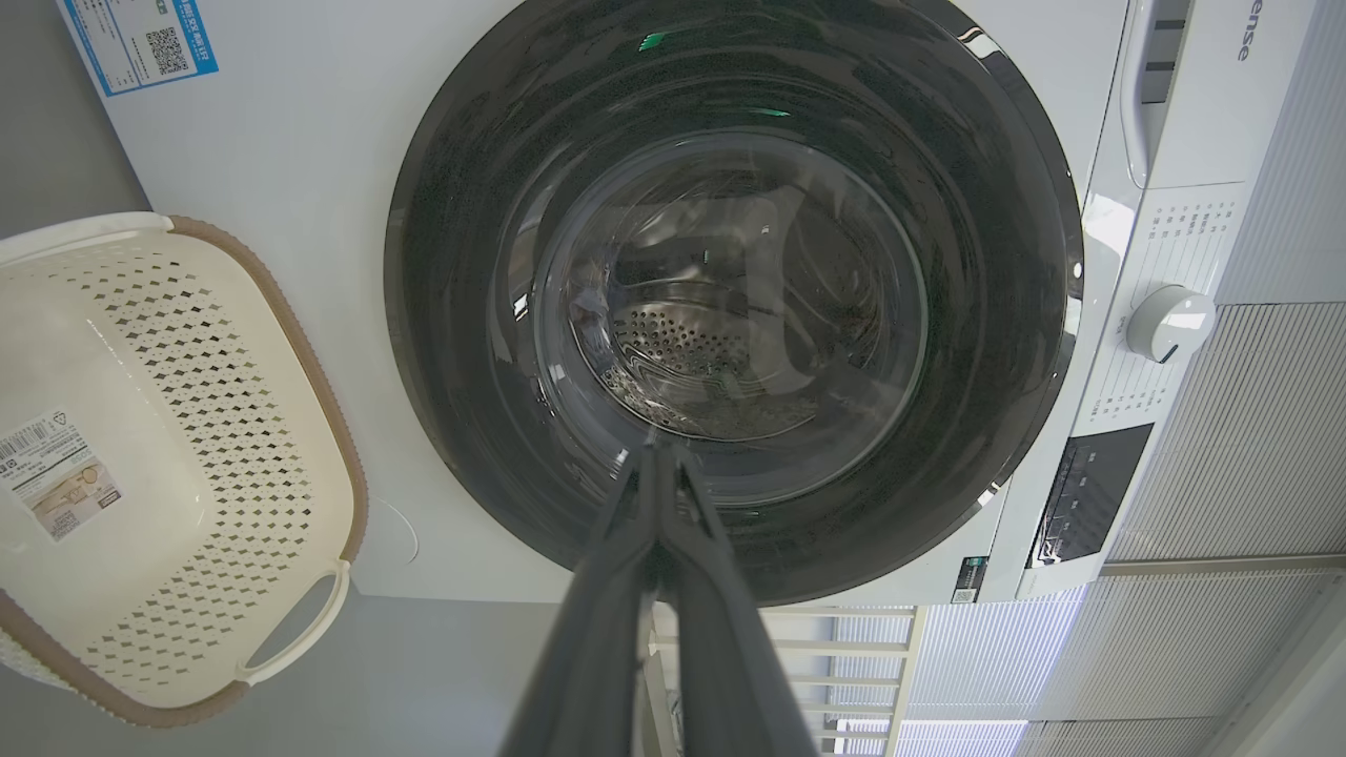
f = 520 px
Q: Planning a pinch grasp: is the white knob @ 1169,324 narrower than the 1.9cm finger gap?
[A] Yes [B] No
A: [B]
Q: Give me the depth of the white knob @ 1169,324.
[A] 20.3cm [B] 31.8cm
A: [B]
